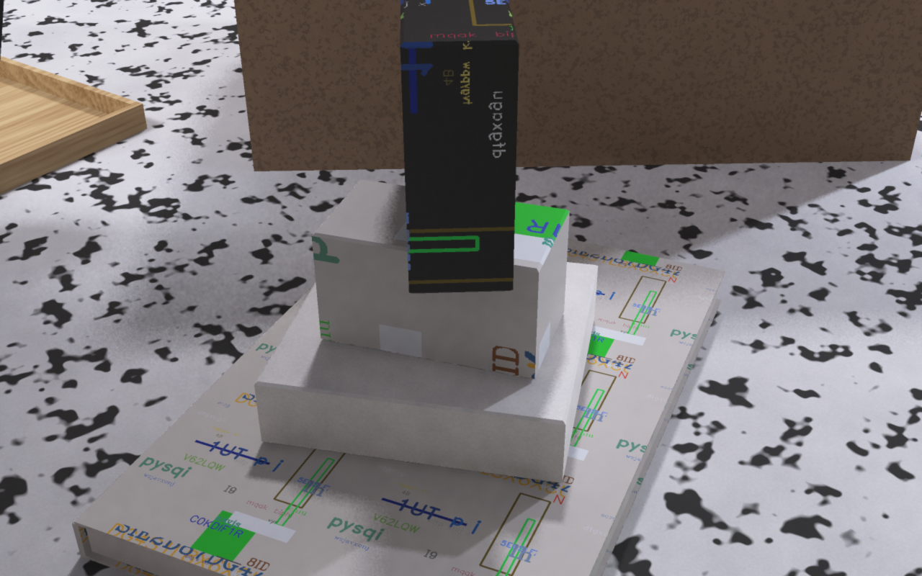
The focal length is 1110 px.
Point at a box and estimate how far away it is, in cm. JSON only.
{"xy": [459, 143], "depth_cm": 26.0}
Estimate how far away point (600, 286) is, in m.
0.395
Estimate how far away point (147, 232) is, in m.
0.457
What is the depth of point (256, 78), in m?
0.479
